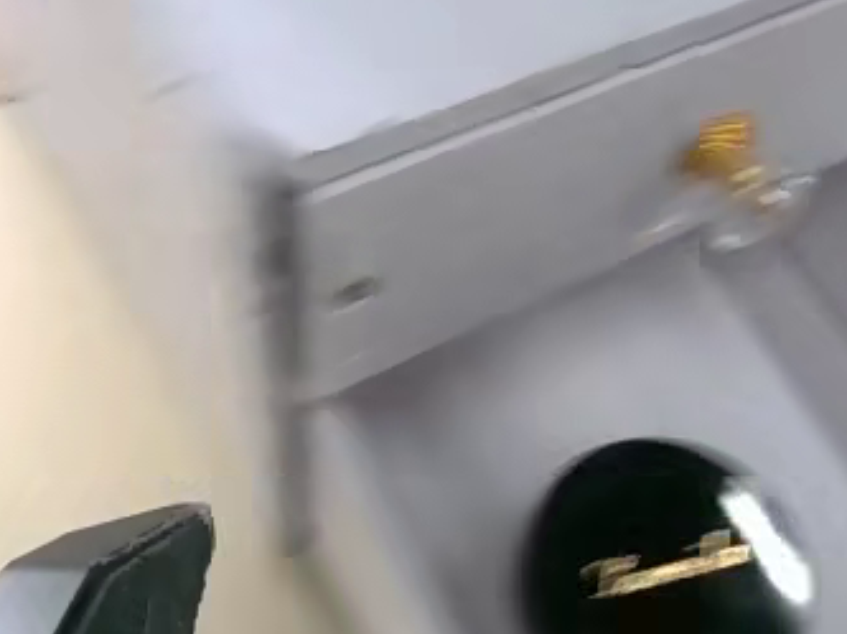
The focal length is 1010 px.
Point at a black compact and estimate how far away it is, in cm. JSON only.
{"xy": [667, 576], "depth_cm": 16.8}
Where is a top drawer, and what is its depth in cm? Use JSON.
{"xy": [446, 238], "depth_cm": 13.6}
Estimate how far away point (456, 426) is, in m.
0.211
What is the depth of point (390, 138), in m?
0.116
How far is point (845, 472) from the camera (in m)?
0.232
